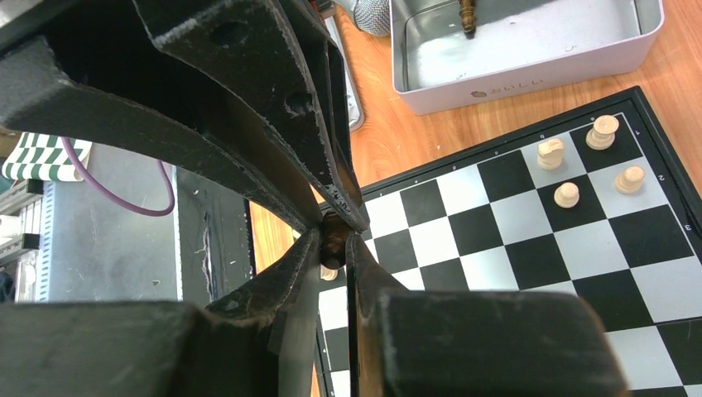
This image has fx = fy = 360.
[request] Taking point [50, 81] as the closer one, how much farther is point [201, 248]?
[reply] 39.5 centimeters.
[request] Tell me the distance from the viewpoint to point [175, 198].
[reply] 50.3 centimeters.
[request] Give me the depth of point [524, 135].
[reply] 28.5 centimeters.
